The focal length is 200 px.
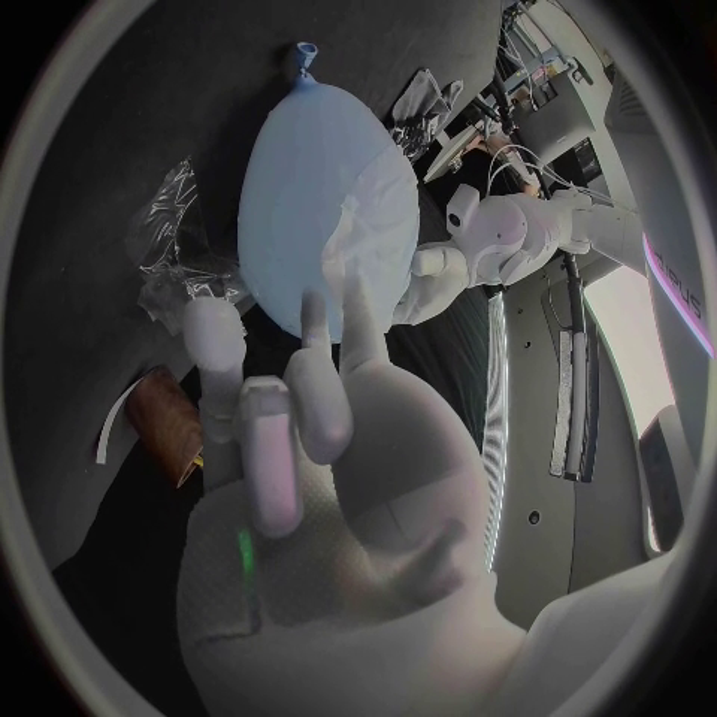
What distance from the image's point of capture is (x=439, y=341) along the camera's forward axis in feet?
4.319

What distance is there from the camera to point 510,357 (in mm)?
1662

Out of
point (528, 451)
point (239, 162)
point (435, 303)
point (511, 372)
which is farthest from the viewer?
point (511, 372)

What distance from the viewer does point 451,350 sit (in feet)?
4.574

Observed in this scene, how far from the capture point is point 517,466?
3.354 ft

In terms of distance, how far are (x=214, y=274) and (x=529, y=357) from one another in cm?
222.5

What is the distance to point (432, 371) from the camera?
118.2 cm

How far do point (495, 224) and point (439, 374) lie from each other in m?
1.108

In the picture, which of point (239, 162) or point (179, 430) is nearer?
point (239, 162)

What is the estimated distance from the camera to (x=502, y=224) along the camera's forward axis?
0.659ft

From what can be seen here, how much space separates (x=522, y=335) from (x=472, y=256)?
87.19 inches

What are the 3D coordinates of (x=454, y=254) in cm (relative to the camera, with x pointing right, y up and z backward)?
(12.6, 10.2, -21.7)

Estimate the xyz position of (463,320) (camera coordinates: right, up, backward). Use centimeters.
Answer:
(102.3, 27.3, -167.2)

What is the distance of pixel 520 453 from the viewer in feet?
3.478

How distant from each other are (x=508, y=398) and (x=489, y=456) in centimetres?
49.4

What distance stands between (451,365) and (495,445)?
618 millimetres

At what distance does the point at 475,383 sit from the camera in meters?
1.510

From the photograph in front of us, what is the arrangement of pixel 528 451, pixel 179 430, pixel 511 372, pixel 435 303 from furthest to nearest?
1. pixel 511 372
2. pixel 528 451
3. pixel 435 303
4. pixel 179 430

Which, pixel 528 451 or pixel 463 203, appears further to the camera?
pixel 528 451

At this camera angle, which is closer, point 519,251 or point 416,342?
point 519,251

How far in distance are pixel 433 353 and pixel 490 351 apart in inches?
47.06

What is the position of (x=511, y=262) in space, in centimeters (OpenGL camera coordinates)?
(22.8, 10.9, -22.3)

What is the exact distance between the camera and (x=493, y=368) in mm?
1739
